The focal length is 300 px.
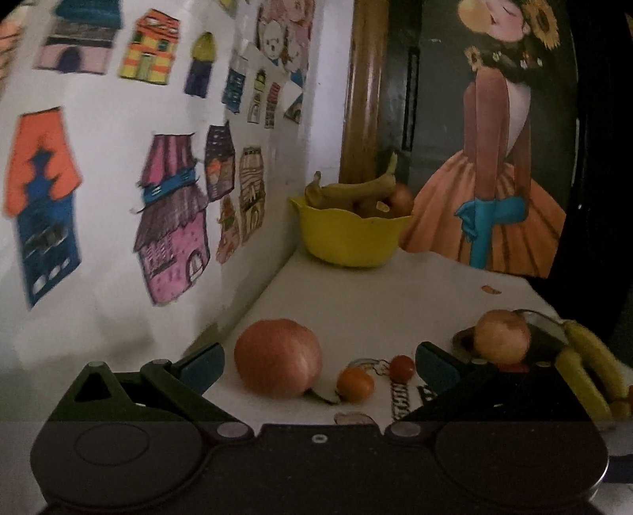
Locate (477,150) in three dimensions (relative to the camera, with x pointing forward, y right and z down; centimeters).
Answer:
(71.5, 45.9, -35.3)

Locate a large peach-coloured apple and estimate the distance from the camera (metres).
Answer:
[277, 369], 0.195 metres

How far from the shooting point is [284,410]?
0.204 m

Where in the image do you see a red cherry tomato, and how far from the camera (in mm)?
(402, 367), 239 mm

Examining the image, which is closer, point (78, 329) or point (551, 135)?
point (78, 329)

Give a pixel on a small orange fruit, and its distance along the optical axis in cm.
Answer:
(355,385), 21.1 cm

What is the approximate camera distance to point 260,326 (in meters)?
0.213

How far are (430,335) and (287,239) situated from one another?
0.913 feet

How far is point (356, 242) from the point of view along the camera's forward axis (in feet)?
1.453

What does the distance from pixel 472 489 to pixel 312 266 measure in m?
0.448

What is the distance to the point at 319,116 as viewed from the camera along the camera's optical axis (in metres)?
0.556

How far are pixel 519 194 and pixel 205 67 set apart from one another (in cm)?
91.2

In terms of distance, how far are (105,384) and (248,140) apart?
270 millimetres

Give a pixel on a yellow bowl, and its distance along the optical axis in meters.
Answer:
(350, 235), 0.435 meters

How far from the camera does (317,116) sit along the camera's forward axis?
557mm

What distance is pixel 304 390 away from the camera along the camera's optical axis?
8.19 inches

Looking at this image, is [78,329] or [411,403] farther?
[411,403]

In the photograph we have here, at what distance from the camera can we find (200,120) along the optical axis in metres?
0.180

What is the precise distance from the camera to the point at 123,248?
5.40 inches

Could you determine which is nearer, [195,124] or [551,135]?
[195,124]

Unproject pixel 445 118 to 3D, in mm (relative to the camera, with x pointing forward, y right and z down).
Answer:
(696, 355, -431)
